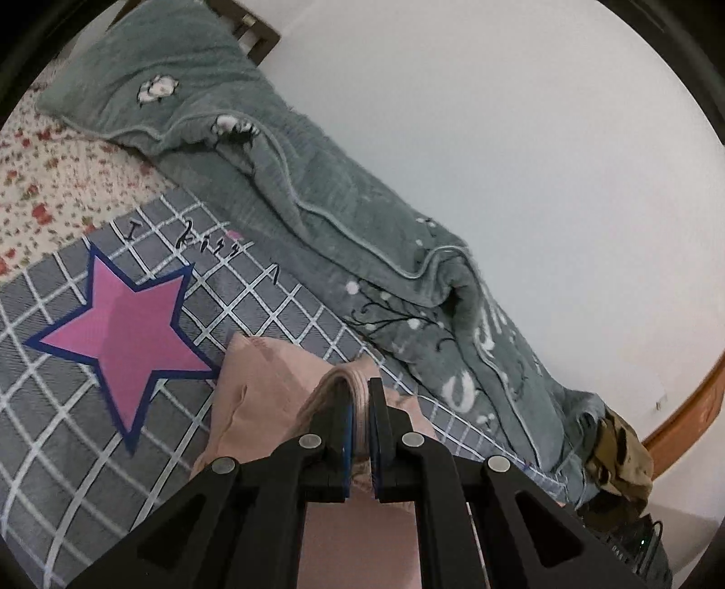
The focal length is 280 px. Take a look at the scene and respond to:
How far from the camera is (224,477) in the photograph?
5.8 cm

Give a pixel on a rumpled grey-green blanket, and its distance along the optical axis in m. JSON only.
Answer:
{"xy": [317, 181], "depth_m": 0.381}

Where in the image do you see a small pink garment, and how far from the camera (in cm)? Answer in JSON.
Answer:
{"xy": [254, 398], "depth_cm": 20.5}

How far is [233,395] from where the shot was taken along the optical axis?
7.82 inches

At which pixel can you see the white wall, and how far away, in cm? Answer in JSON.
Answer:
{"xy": [521, 136], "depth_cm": 57.0}

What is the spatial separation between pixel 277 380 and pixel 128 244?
20.8cm

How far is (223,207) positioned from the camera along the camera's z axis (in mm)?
321

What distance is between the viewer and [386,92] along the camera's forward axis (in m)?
0.602

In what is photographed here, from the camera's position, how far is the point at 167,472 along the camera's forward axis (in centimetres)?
13.6

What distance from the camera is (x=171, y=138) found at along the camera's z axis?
26.1cm

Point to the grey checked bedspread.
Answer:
[54,453]

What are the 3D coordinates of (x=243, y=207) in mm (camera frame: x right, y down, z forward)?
(-155, -145, 333)

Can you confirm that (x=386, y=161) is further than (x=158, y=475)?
Yes

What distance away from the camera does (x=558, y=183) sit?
0.596 metres

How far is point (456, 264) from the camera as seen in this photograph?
1.365 feet

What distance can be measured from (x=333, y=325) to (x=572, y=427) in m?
0.717

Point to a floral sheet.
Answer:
[41,181]

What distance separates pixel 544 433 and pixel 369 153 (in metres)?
0.866

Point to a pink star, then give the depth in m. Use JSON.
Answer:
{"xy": [122, 331], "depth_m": 0.166}

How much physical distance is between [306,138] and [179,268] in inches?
12.19

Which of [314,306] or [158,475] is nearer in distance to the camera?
[158,475]

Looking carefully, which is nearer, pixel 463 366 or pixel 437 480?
pixel 437 480

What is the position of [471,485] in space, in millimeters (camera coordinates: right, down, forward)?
(31, 48, 62)
